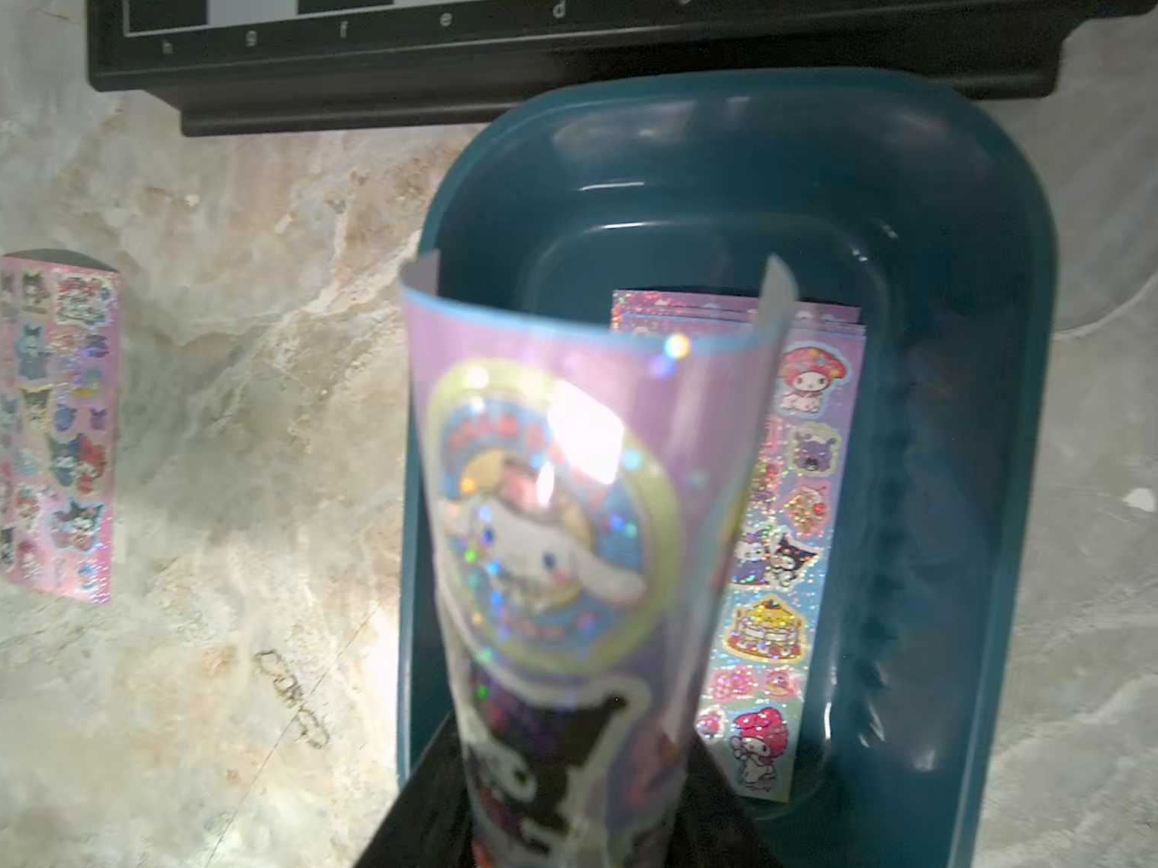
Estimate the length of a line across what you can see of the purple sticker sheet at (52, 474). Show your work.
Physical size ≈ 17.3 cm
Edge pixels: (48, 592), (60, 265)
Size in the image = √((60 − 48)² + (592 − 265)²) = 327 px
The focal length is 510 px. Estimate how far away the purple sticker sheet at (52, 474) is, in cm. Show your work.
Depth = focal length × physical size ÷ size in the image = 510 × 17.3 ÷ 327 = 27.0 cm
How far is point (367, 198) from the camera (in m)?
0.223
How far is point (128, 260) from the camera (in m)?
0.255
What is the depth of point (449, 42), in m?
0.171
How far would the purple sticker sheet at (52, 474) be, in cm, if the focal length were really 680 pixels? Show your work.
Depth = focal length × physical size ÷ size in the image = 680 × 17.3 ÷ 327 = 36.0 cm
